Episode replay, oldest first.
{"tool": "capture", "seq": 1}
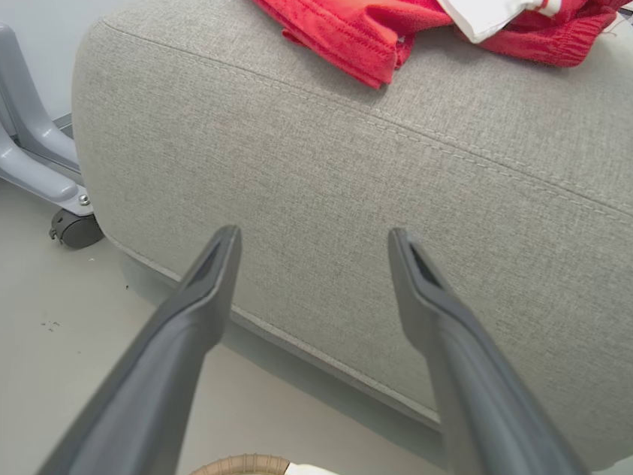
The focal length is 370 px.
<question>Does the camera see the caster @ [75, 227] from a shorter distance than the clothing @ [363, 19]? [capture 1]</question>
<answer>no</answer>
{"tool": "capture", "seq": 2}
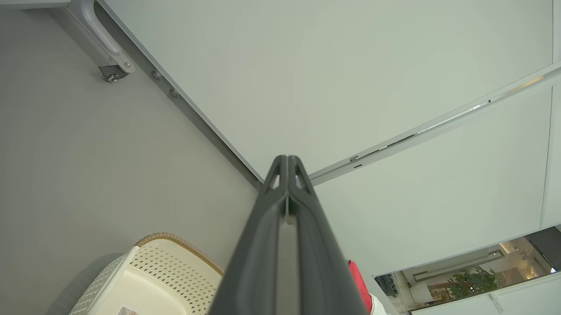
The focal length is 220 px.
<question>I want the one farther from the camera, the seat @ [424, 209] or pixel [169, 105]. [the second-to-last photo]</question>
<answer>Looks like pixel [169, 105].</answer>
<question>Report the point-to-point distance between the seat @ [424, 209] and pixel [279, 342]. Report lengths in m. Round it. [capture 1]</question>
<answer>Looks like 0.23 m.</answer>
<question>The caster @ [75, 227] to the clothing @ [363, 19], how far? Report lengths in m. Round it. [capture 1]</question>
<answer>Just about 0.47 m.</answer>
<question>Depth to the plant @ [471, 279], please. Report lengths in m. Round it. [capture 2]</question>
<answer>3.59 m or so.</answer>
